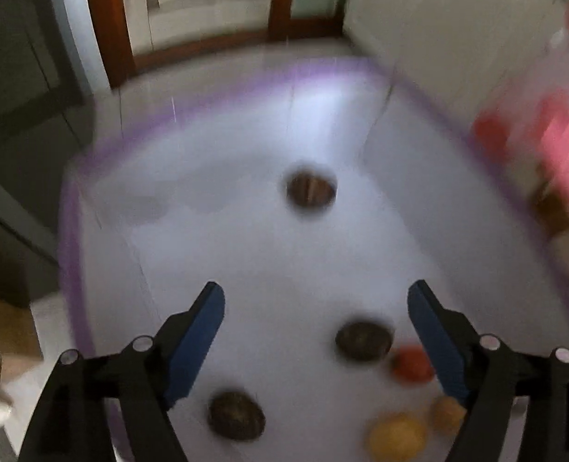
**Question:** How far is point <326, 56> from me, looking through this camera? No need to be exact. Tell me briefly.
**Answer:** Point <326, 56> lies at roughly 1.17 metres from the camera.

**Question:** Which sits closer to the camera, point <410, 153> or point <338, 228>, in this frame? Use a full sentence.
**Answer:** Of point <410, 153> and point <338, 228>, nearest the camera position is point <410, 153>.

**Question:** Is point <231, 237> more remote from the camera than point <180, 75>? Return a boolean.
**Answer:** False

